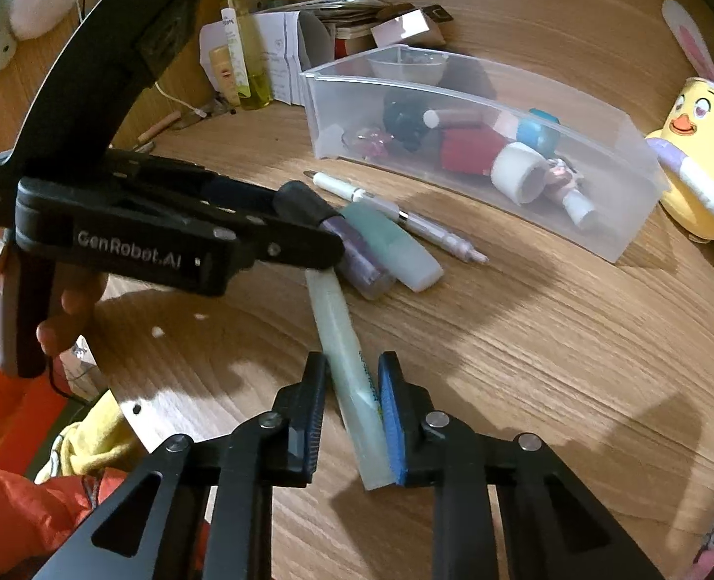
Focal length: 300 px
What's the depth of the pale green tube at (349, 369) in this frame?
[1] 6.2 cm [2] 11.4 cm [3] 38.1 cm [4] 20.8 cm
[2] 11.4 cm

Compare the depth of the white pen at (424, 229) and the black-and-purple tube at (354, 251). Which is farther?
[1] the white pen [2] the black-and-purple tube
[1] the white pen

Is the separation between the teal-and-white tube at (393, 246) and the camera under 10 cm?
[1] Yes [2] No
[2] No

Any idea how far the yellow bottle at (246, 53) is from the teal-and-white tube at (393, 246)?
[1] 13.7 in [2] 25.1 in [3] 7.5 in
[1] 13.7 in

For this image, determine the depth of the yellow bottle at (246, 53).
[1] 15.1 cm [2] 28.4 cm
[2] 28.4 cm

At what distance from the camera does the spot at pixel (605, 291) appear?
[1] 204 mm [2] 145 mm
[2] 145 mm

